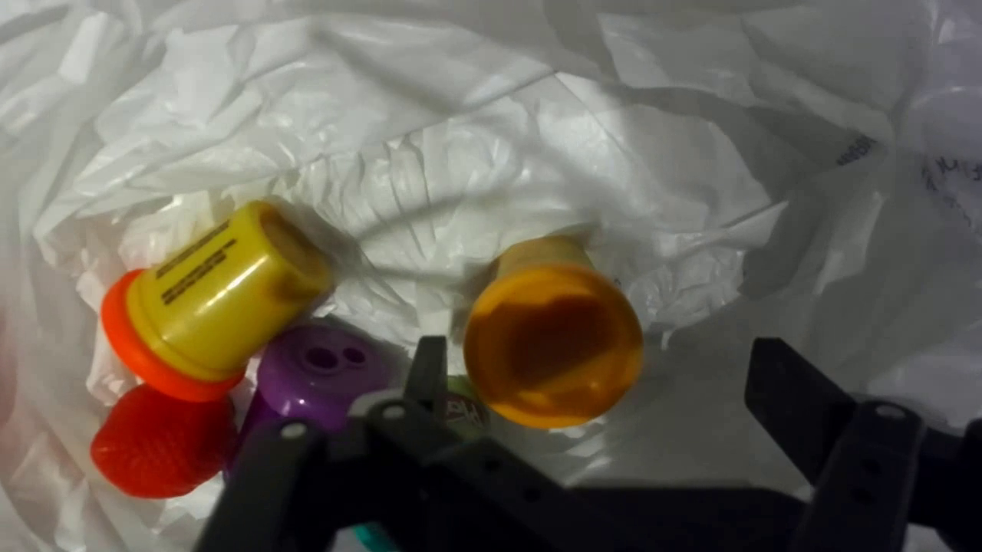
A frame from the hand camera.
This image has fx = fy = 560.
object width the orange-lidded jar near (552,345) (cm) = 5.1
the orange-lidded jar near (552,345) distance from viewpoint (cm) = 16.1
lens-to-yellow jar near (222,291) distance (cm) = 17.1
